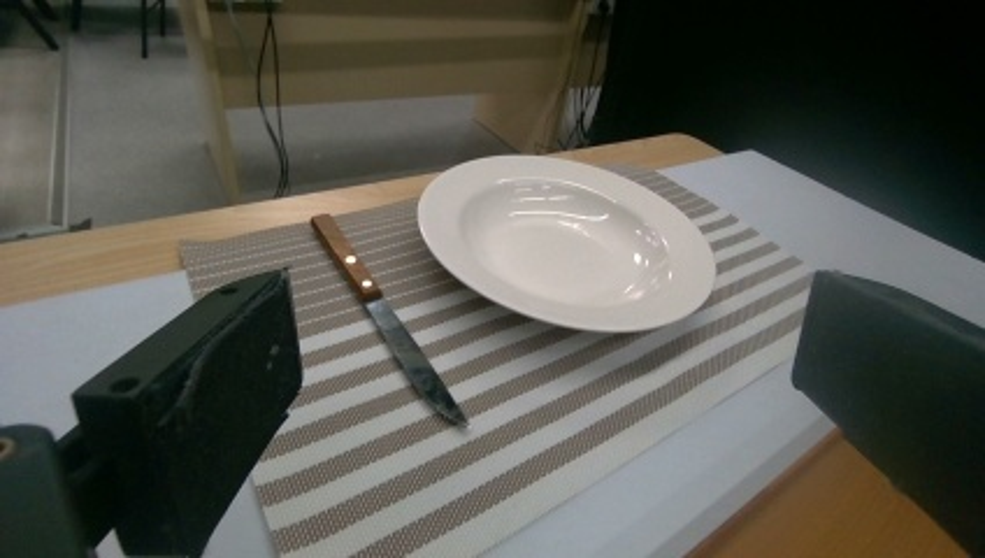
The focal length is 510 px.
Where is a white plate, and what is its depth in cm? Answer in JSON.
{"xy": [570, 245], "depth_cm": 39.3}
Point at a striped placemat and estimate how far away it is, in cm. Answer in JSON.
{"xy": [384, 482], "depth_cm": 22.8}
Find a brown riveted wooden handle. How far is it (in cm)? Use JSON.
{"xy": [338, 245], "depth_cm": 34.9}
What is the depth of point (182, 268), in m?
0.353
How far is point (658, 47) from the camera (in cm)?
107.6
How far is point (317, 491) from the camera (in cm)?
22.0
